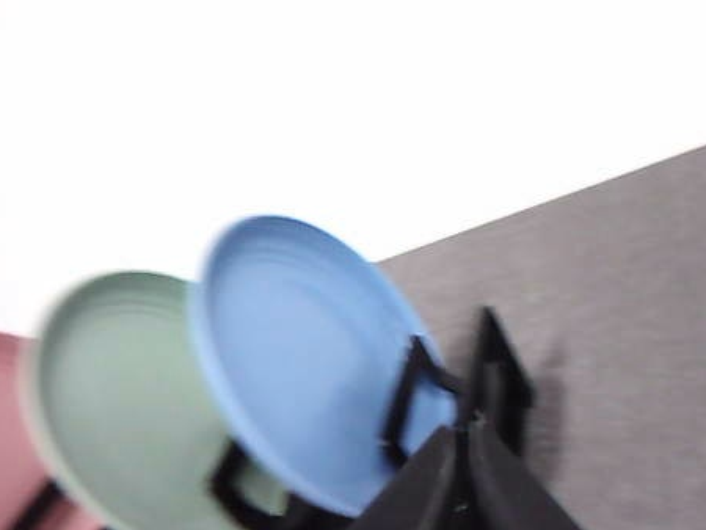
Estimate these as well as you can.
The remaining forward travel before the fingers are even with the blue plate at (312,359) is 28.4 centimetres.
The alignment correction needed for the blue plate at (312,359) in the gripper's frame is 9.0 centimetres to the left and 13.2 centimetres down.
